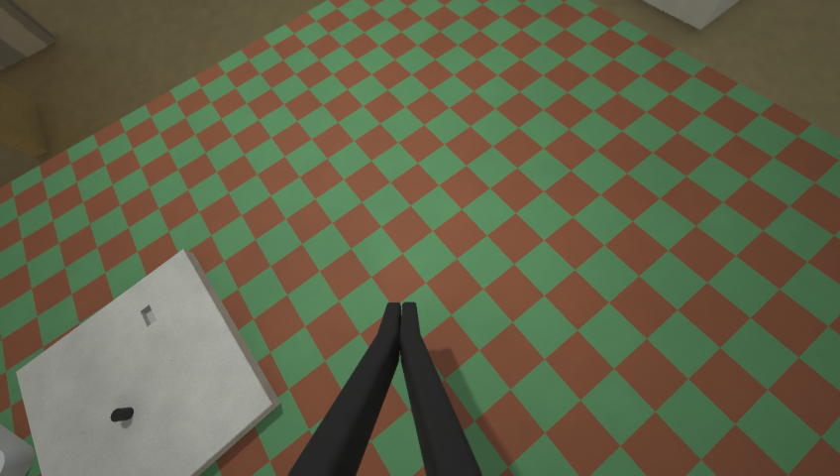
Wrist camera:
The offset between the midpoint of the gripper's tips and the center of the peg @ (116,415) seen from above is 16 centimetres.
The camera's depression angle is 66°.
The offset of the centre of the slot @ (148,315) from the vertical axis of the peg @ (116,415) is 5 centimetres.
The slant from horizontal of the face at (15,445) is 89°.
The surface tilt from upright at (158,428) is 90°.
